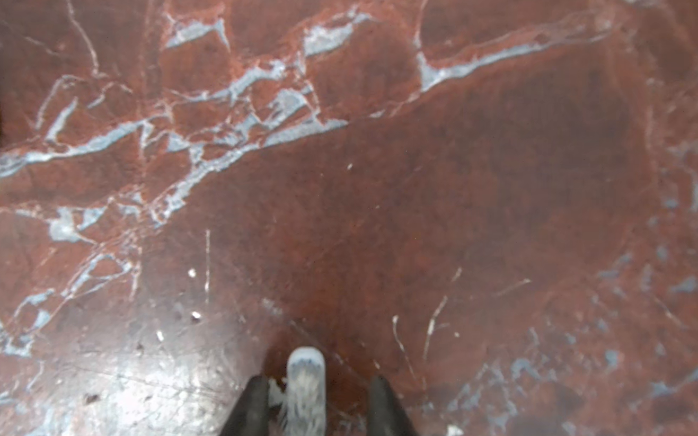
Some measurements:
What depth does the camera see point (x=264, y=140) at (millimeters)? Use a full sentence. Along the camera's viewing axis, point (x=264, y=140) is 92 mm out.
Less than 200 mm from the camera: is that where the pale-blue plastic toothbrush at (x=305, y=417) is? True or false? true
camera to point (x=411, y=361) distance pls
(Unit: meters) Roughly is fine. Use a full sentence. The estimated depth of point (x=411, y=361) from the camera is 0.10 m.
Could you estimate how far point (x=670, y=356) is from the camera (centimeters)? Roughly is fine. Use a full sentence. From the viewpoint of this photo, point (x=670, y=356) is 11 cm away.
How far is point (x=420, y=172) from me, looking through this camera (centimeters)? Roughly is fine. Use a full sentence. Point (x=420, y=172) has a depth from the camera of 10 cm.
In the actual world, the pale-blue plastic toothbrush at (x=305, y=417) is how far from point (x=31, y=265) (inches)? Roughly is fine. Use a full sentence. The distance from the pale-blue plastic toothbrush at (x=305, y=417) to point (x=31, y=265) is 3 in.
